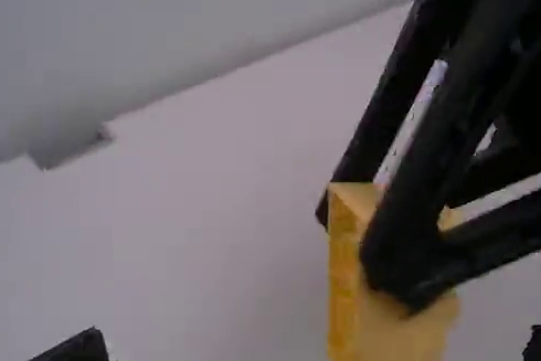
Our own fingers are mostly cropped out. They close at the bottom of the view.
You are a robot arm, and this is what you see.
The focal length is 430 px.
<question>If you want to line up with the yellow block at (396, 351), is it a left or a right move?</question>
<answer>The lateral correction needed for the yellow block at (396, 351) is to the right.</answer>
